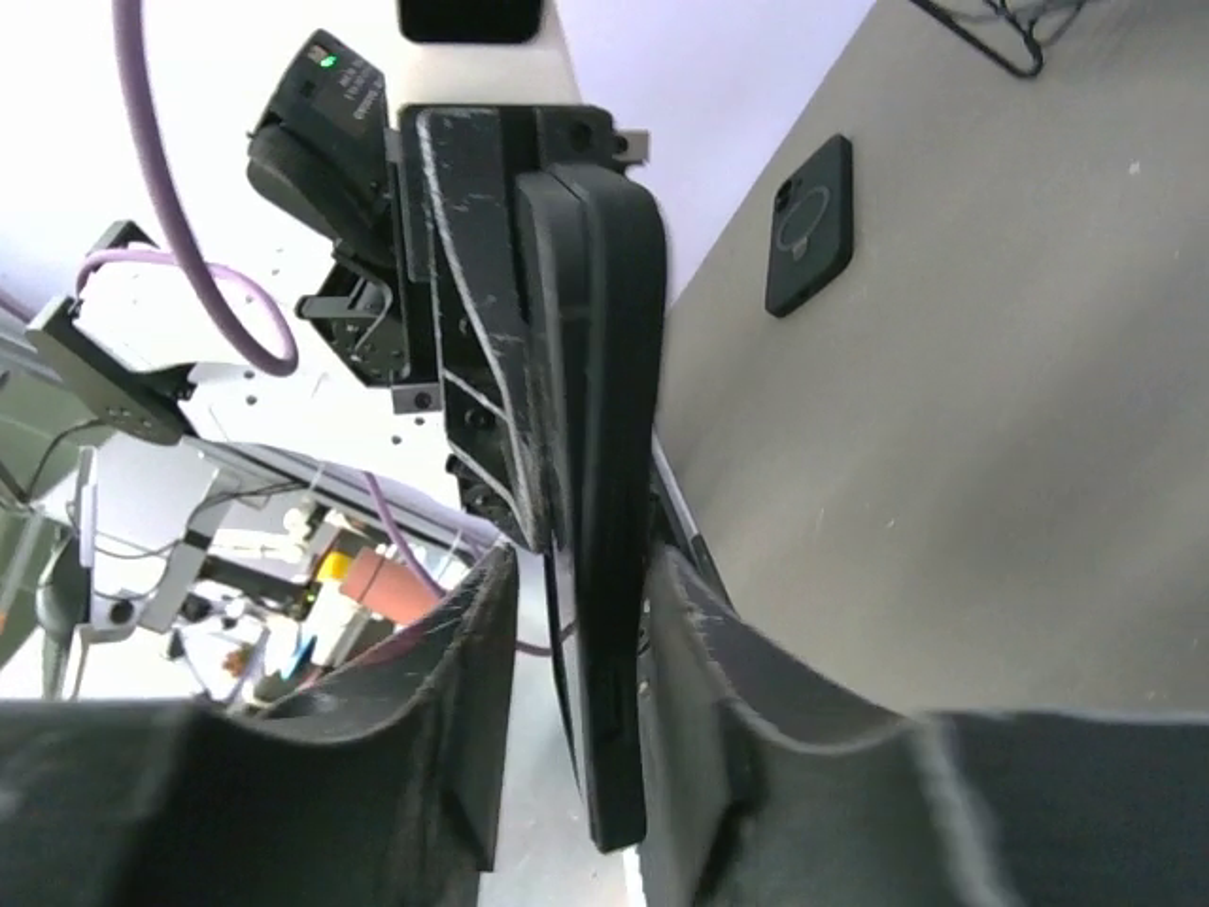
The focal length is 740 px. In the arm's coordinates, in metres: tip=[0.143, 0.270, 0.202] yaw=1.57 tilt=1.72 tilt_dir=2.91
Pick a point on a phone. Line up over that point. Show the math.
Phone: at (813, 244)
Going straight down, the gripper lands at: (1127, 840)
Offset right in the picture ≈ 0.035 m (measured parallel to the ground, though from here the point appears left of the landing spot)
Offset up in the picture ≈ 0.396 m
Picture right, in the arm's axes = (cos(yaw), sin(yaw)) = (cos(1.57), sin(1.57)) = (0.001, 1.000)
Picture up, in the arm's axes = (-sin(yaw), cos(yaw)) = (-1.000, 0.001)
Move = offset right * picture right + offset up * picture up = 0.035 * (0.001, 1.000) + 0.396 * (-1.000, 0.001) = (-0.396, 0.035) m
New position = tip + move = (0.143, 0.270) + (-0.396, 0.035) = (-0.253, 0.305) m
Length of the move = sqrt((-0.396)^2 + 0.035^2) = 0.398 m
Lined up before moving (within 0.02 m)? 0.398 >= 0.02, so no
